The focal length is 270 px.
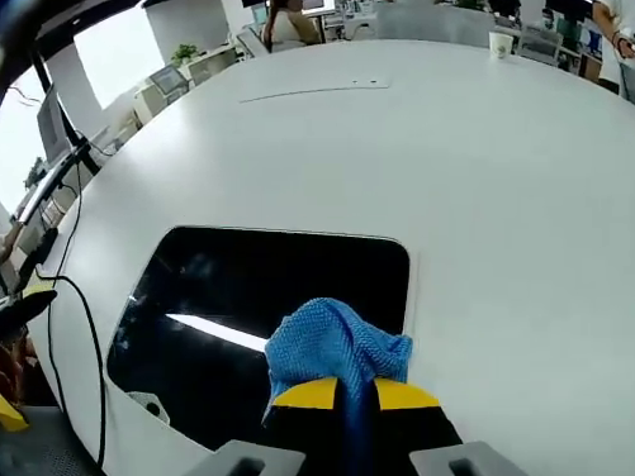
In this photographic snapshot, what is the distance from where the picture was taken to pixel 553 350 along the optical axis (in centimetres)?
9.9

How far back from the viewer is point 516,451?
73 mm

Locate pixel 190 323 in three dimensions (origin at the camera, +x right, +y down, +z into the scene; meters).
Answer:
(-0.091, 0.058, 0.166)

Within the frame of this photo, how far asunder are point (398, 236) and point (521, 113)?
31.7cm

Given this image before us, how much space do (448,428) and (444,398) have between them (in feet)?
0.184

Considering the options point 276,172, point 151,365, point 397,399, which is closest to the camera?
point 397,399

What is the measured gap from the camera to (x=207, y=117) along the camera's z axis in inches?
18.93

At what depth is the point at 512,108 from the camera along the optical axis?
285mm

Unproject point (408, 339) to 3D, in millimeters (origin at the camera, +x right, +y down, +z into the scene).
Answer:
(40, 45, 107)

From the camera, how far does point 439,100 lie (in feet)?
1.042

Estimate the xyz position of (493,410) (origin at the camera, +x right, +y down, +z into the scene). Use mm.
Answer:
(89, 87, 92)

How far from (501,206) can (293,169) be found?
19.4 cm

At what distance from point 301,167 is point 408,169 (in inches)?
4.08

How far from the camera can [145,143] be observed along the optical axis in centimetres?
52.3

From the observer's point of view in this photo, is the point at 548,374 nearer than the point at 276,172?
Yes

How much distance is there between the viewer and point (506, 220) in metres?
0.165

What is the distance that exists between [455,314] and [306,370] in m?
0.090

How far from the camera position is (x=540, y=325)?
0.364 ft

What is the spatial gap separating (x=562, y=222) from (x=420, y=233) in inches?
5.20

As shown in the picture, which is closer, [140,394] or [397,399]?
[397,399]

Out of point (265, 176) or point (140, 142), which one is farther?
point (140, 142)

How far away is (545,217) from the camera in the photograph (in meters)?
0.158

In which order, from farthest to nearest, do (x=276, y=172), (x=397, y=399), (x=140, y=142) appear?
(x=140, y=142) > (x=276, y=172) > (x=397, y=399)
